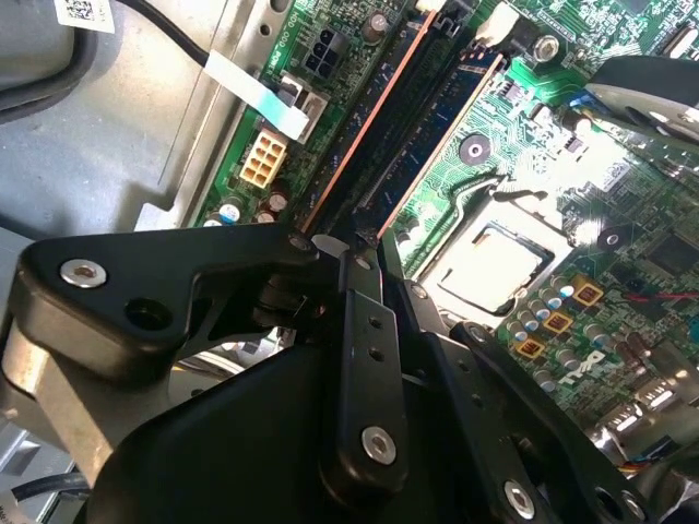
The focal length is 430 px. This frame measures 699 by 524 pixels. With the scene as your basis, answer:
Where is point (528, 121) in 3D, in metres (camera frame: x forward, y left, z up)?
(0.157, -0.066, 0.051)

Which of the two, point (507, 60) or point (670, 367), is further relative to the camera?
point (670, 367)

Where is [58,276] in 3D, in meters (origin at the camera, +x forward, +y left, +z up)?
(0.066, 0.045, -0.002)

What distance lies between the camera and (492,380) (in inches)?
4.13

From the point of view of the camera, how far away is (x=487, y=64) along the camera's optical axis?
122 mm

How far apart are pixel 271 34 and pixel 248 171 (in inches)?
1.91

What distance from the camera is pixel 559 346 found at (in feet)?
0.70

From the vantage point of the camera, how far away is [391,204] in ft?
0.46

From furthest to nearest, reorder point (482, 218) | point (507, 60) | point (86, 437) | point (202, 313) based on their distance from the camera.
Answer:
1. point (482, 218)
2. point (507, 60)
3. point (202, 313)
4. point (86, 437)

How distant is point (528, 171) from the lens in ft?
0.55

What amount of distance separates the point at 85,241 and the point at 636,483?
23.0 cm

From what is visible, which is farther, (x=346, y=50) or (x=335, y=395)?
(x=346, y=50)

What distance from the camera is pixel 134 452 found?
5.4 cm

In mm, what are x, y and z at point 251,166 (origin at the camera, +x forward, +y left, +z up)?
(152, 34, 33)

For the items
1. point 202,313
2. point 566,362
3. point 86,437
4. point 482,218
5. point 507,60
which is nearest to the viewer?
point 86,437

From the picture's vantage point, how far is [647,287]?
7.74 inches

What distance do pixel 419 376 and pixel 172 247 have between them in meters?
0.06

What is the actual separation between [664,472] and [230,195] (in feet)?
0.70

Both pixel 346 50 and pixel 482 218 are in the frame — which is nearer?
pixel 346 50

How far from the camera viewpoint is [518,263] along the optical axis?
7.23 inches

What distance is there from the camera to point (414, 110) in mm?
149

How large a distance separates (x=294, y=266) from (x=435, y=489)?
0.193 ft

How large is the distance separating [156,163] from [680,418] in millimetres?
266
